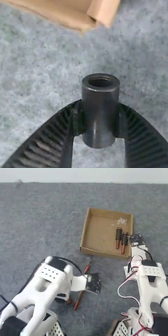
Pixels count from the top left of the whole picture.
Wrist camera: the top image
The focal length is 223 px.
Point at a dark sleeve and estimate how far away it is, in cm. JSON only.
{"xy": [99, 97], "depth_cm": 10.4}
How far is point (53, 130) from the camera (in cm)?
9.9
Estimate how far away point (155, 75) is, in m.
0.125
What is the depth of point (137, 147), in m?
0.093
